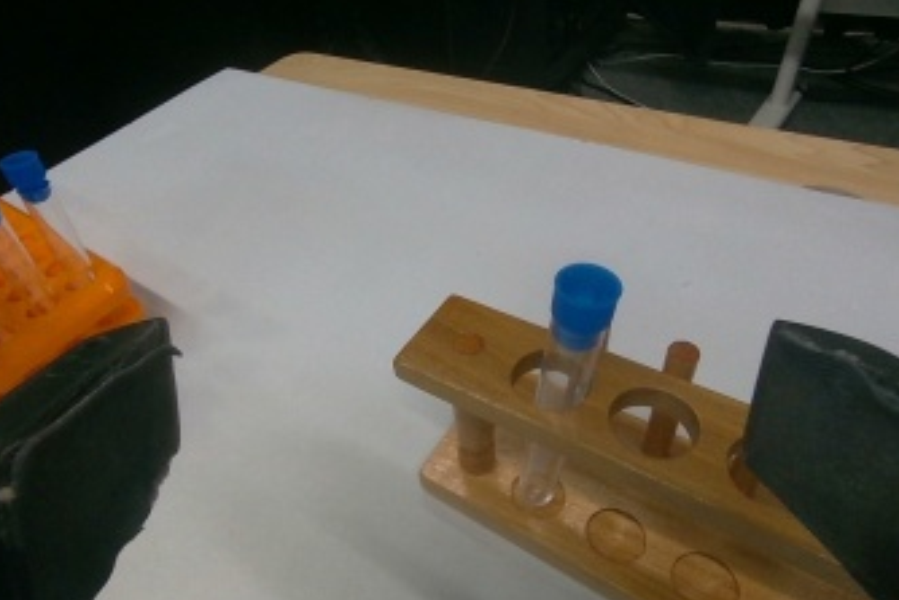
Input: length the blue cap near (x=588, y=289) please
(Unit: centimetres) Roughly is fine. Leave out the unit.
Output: 2
